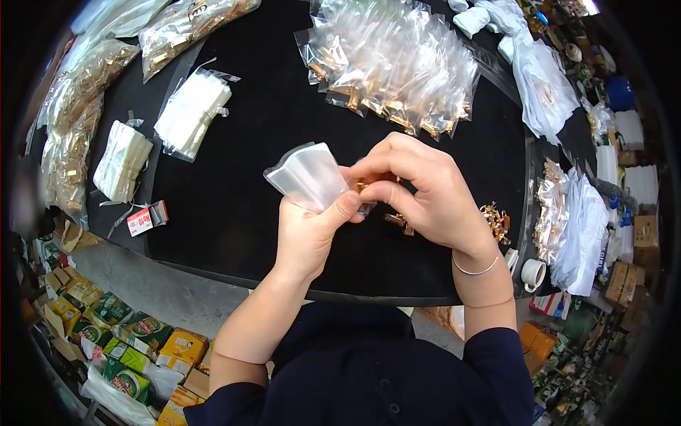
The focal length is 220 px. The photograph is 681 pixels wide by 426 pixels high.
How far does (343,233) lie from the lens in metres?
0.285

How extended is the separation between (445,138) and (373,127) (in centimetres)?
12.4

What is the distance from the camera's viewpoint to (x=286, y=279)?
21.1 cm

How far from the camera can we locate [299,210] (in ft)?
0.690

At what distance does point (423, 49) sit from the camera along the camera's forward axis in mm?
238

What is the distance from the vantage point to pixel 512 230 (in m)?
0.366

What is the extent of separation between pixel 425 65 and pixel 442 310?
0.691 m

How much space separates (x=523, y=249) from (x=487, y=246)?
1.153 ft

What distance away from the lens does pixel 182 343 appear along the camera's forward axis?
77.1 centimetres

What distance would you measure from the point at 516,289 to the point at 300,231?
0.540m

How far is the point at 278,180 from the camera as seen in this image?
0.178 metres

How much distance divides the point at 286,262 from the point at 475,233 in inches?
7.07

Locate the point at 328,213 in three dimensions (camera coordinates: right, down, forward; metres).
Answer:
(-0.014, -0.005, 0.207)

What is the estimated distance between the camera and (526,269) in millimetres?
383

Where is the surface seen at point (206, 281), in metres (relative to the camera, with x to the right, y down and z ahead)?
(-0.688, 0.314, 0.899)

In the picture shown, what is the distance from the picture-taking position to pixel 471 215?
6.17 inches

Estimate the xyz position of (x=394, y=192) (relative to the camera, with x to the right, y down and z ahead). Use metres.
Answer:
(0.043, -0.022, 0.182)
